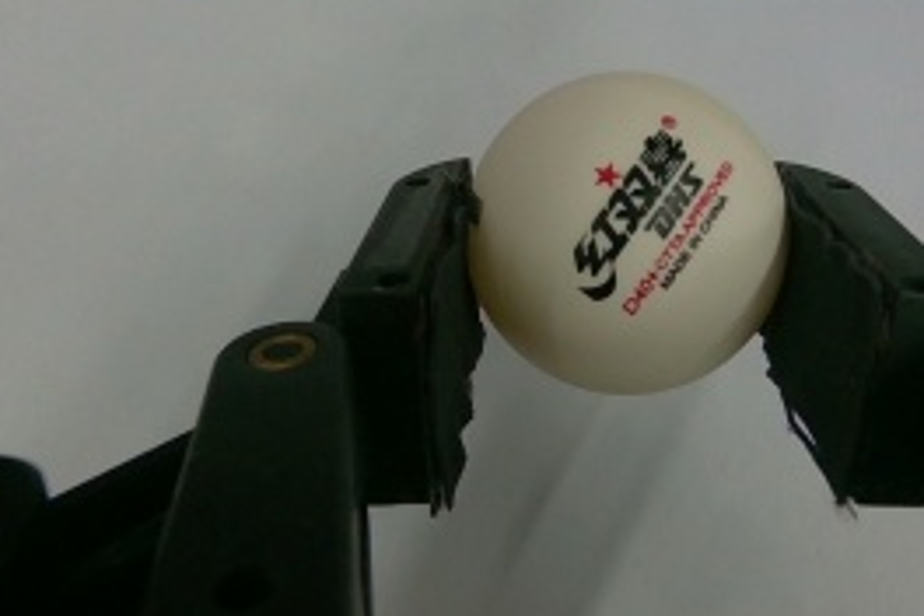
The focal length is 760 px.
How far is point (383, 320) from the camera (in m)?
0.066
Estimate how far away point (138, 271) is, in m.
0.166
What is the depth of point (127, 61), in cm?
18.3
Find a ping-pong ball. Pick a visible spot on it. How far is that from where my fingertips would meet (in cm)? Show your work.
Where the fingertips would meet: pixel (614, 250), depth ≈ 11.4 cm
Ping-pong ball: pixel (628, 232), depth ≈ 7.1 cm
Ahead = object depth − fingertip depth = 7.1 − 11.4 = -4.3 cm
Right of the fingertips ≈ -0.2 cm
Down from the fingertips ≈ -0.4 cm
Straight-line distance = √(ahead² + right² + down²) = √((-4.3)² + (-0.2)² + (-0.4)²) = 4.3 cm
